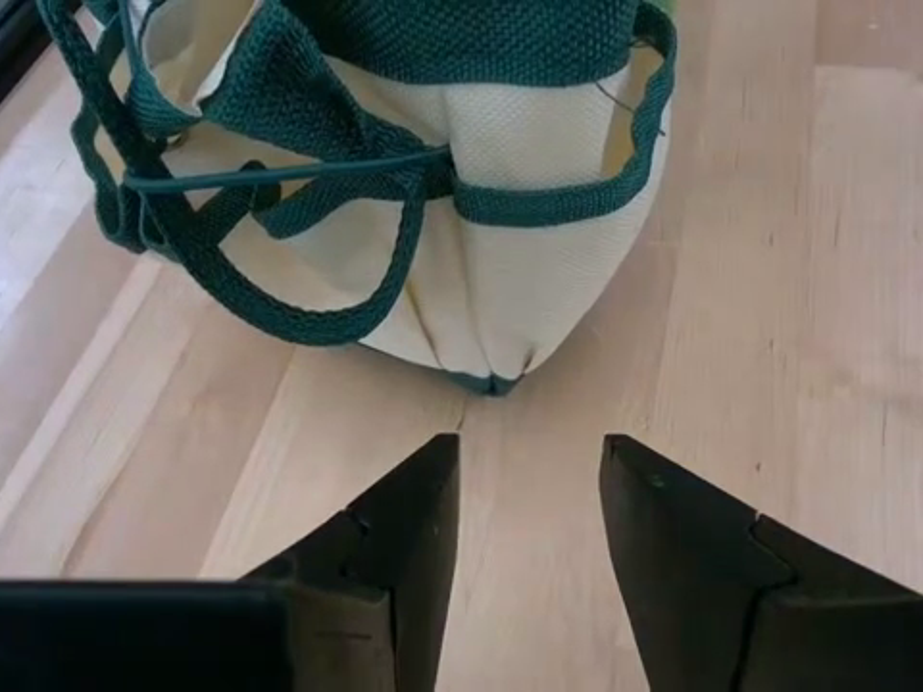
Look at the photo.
* **the bag at pixel column 408, row 193 in-plane TCP correction:** Left by 24 millimeters, up by 42 millimeters.
* **axial distance tip to the bag at pixel column 408, row 193:** 42 millimeters.
